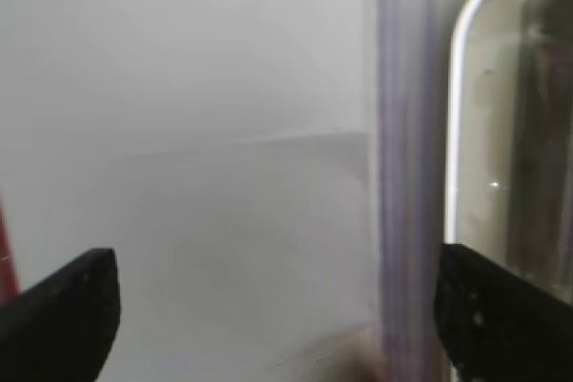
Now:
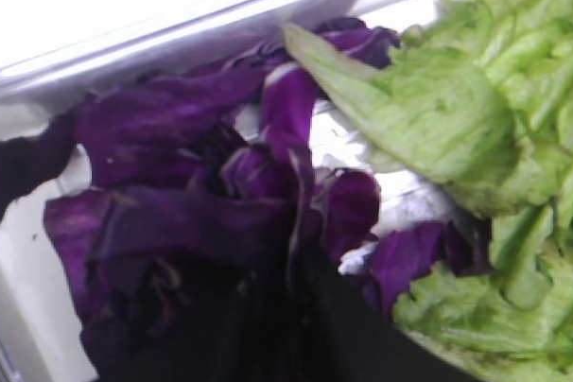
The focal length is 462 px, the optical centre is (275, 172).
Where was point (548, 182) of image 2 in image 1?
out of view
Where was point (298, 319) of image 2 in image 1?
on the gripper
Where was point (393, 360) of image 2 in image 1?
on the gripper
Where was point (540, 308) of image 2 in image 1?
out of view
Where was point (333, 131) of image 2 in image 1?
out of view
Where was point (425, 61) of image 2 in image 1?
out of view
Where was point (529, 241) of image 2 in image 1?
out of view
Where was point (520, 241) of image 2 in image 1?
out of view
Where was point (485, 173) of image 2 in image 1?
out of view
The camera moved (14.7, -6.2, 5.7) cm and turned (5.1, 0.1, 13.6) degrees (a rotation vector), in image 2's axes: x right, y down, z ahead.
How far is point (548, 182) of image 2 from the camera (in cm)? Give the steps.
Same point in image 1: out of view, so can't triangulate
Estimated depth ≈ 10.7 cm
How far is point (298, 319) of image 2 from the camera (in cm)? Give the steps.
Same point in image 1: it moves with the camera, so can't triangulate
Estimated depth ≈ 10.6 cm
